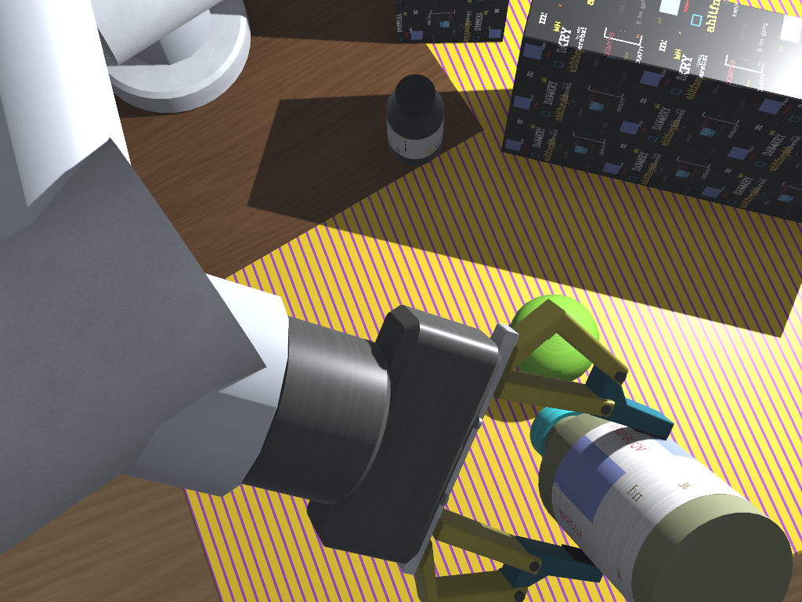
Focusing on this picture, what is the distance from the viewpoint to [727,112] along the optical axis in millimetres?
797

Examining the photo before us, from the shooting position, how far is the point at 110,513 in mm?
1505

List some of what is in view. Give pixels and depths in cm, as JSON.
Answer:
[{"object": "bottle", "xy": [655, 515], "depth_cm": 45.0}]

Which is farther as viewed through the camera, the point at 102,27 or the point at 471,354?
the point at 102,27

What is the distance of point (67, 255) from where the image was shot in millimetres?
367

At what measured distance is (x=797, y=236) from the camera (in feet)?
3.081

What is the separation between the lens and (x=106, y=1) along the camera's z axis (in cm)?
82.6

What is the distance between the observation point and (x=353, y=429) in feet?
1.384

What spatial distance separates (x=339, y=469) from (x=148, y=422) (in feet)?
0.248

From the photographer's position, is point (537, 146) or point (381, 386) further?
point (537, 146)

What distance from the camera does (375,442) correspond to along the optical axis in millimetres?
426

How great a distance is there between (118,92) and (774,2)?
21.72 inches

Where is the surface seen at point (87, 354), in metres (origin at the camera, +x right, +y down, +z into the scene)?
(-0.097, 0.017, 0.365)

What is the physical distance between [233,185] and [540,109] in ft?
0.848

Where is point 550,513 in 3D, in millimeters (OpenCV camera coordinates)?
(67, 94, 525)

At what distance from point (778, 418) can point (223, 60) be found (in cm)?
51.7

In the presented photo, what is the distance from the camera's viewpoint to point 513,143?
93.7cm

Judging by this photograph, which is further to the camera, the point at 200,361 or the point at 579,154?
the point at 579,154
